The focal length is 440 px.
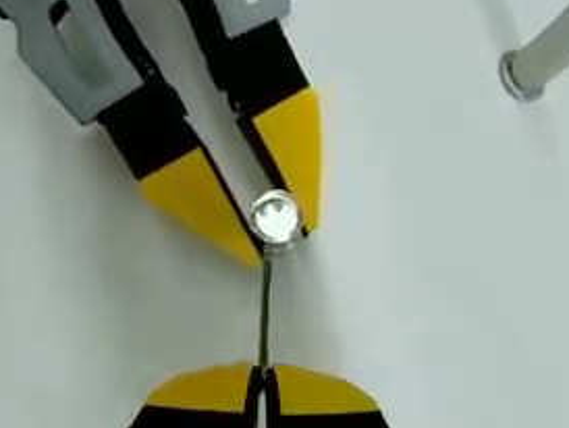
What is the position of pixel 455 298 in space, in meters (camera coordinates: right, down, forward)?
(0.072, 0.036, 0.173)

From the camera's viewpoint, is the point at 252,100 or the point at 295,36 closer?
the point at 252,100

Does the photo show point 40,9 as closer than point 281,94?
Yes

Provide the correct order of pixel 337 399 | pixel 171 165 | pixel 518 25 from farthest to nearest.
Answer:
pixel 518 25
pixel 171 165
pixel 337 399

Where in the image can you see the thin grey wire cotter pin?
(262, 304)

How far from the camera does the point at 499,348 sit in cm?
17.1

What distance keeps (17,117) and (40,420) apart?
14.0 cm

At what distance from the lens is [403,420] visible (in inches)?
6.54

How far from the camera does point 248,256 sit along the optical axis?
0.457ft

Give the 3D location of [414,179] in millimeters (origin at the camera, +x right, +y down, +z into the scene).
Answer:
(54, -14, 178)

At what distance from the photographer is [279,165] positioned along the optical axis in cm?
13.1

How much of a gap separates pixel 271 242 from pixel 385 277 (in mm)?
77

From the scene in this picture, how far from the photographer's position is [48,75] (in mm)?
103

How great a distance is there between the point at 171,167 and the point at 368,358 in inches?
4.25

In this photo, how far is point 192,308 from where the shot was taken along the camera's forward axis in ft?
0.552

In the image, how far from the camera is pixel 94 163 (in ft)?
0.569

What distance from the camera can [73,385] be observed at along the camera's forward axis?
16.2cm

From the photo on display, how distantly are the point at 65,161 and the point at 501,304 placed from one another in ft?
0.653
